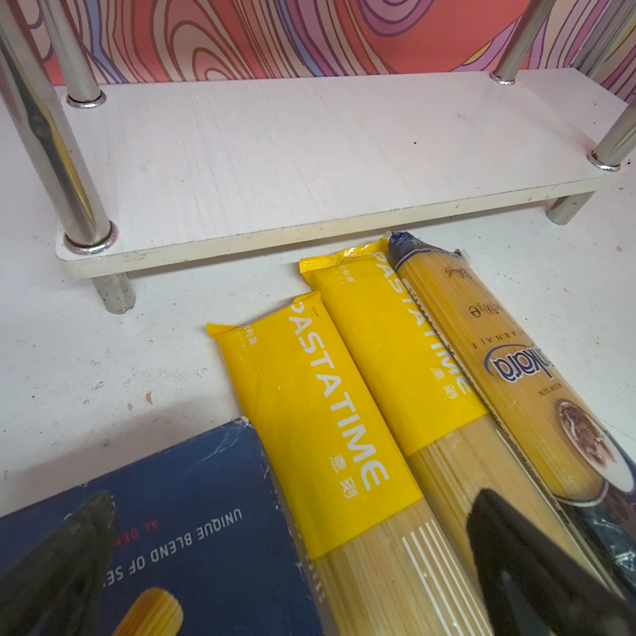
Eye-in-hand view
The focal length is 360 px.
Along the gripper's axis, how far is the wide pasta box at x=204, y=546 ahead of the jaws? 2.4 cm
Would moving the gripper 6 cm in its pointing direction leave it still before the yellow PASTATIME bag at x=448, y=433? Yep
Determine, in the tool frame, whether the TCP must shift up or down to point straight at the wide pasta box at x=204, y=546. Down
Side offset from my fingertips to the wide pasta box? Left 3.3 cm
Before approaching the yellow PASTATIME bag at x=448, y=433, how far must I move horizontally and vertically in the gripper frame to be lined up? Right 9.9 cm, down 7.5 cm
